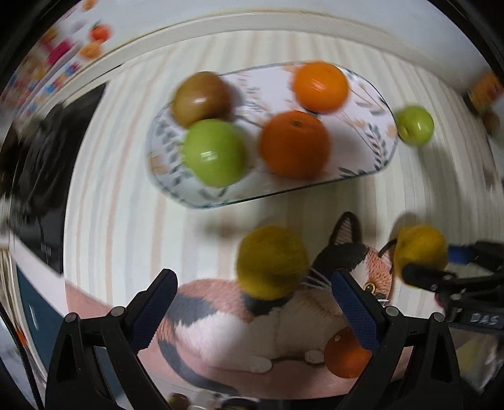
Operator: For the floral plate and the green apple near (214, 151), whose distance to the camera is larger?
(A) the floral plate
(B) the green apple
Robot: (A) the floral plate
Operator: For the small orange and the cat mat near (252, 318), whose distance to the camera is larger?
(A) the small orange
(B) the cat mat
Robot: (B) the cat mat
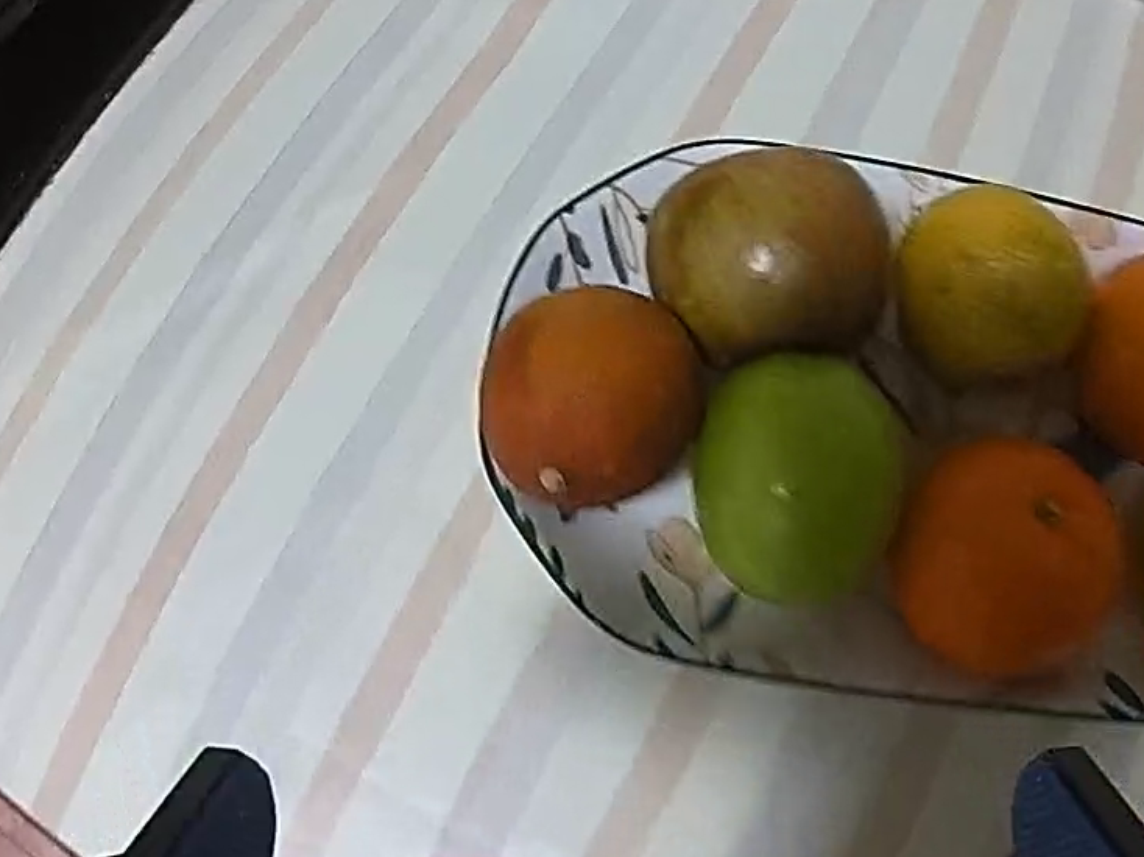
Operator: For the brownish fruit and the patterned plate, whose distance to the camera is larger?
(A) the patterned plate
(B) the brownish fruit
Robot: (A) the patterned plate
